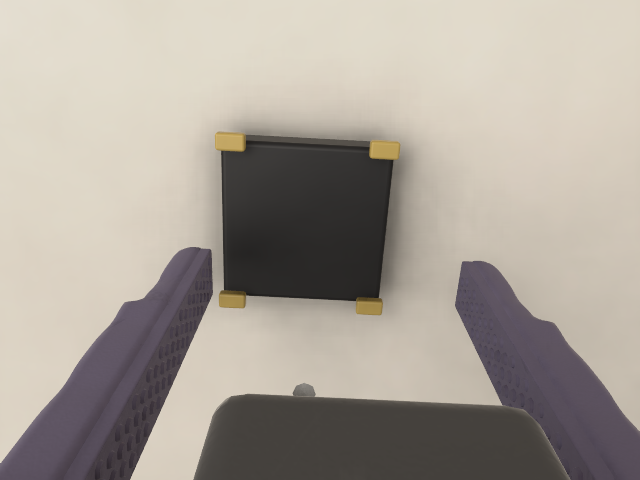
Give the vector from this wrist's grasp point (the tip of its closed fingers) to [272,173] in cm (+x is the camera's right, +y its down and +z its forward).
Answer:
(-2.2, -3.6, 1.0)

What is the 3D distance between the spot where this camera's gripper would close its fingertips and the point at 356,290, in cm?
2.8

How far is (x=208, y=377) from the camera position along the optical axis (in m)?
0.227

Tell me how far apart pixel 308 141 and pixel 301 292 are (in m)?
0.057

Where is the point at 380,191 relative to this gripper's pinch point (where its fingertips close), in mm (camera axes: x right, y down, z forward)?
(16, -29, 12)

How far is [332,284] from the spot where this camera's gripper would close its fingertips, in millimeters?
26

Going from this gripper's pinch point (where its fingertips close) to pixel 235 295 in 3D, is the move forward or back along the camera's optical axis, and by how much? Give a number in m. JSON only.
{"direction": "forward", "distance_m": 0.023}

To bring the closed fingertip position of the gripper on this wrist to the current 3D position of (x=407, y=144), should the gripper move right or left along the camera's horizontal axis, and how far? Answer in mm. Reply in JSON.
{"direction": "right", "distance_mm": 27}

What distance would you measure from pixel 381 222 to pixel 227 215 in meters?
0.055

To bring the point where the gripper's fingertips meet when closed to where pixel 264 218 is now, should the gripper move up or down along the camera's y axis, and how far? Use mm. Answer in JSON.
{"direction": "up", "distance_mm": 20}

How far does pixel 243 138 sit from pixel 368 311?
0.078 meters

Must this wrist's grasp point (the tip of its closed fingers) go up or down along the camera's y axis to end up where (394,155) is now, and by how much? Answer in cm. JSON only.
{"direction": "up", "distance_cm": 4.1}

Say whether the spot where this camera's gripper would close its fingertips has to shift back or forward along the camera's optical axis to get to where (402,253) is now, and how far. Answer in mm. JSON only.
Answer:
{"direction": "forward", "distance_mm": 35}

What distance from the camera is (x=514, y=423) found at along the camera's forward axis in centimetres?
4.7

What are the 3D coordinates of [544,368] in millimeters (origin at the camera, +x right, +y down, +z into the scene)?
(49, 28, 110)

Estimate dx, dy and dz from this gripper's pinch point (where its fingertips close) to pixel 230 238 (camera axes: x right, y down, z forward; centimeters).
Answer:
(-3.8, -1.3, 1.9)

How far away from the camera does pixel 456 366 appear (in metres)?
0.223

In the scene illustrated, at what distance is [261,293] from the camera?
19.5 centimetres

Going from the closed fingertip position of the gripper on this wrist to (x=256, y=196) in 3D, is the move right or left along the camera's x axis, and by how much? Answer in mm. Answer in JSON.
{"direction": "left", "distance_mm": 28}

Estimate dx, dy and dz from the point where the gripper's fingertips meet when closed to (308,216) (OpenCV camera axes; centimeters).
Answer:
(-0.9, -2.1, 1.5)
